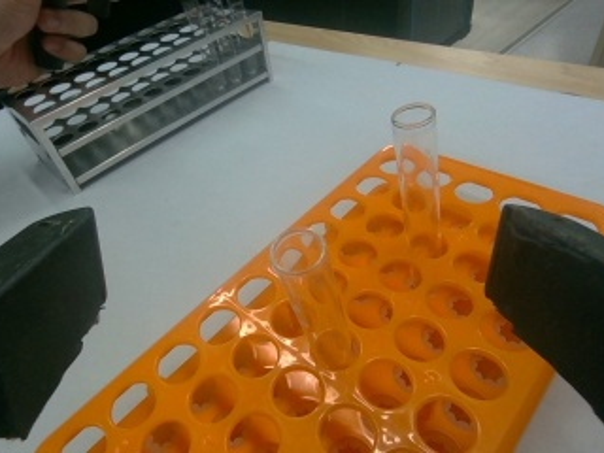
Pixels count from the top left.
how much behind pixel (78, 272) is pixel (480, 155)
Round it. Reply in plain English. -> Estimated 24 centimetres.
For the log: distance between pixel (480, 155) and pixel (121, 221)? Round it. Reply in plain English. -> ~28 centimetres
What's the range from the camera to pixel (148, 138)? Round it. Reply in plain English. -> About 37 centimetres.
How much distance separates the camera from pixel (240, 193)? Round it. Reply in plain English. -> Around 32 centimetres.
